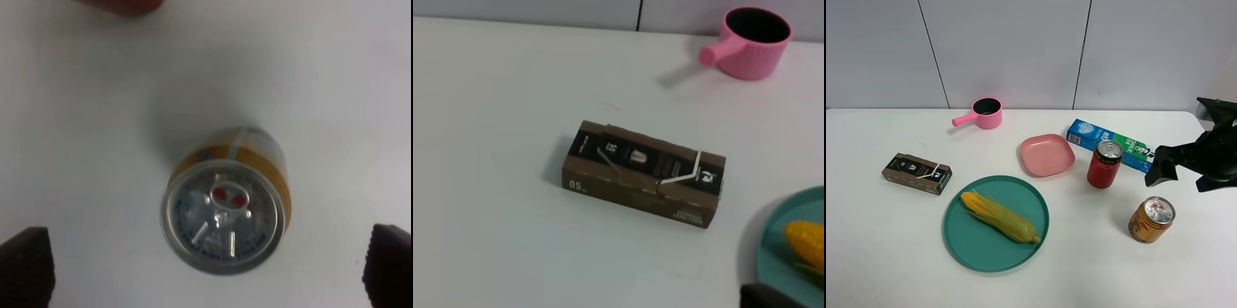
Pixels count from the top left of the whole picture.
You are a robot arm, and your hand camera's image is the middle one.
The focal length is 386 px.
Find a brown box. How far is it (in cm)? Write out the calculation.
Pixel: (642, 172)
Opposite edges: (568, 151), (719, 194)
Size in pixels = √((719 − 568)² + (194 − 151)²) = 157 px
True size ≈ 17.4 cm
Depth = focal length × true size / size in pixels = 386 × 17.4 / 157 = 42.8 cm
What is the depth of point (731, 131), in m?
0.533
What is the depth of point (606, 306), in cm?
37.2
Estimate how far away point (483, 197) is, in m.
0.452
